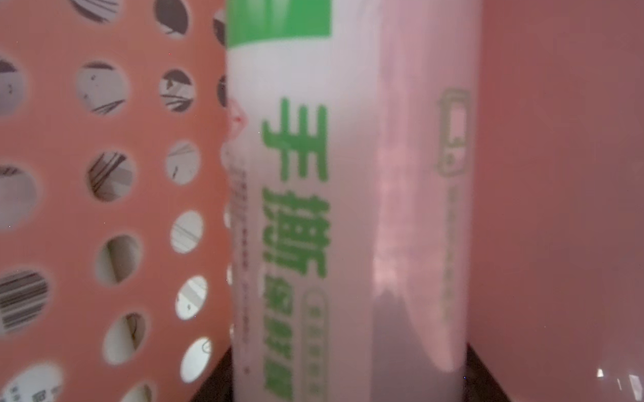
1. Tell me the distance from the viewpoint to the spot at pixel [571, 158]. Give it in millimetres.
78
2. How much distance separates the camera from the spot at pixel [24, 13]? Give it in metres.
0.06
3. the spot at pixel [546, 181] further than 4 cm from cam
yes
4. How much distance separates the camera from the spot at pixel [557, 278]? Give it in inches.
3
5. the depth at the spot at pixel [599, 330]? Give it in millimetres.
84
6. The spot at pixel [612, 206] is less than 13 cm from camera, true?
yes
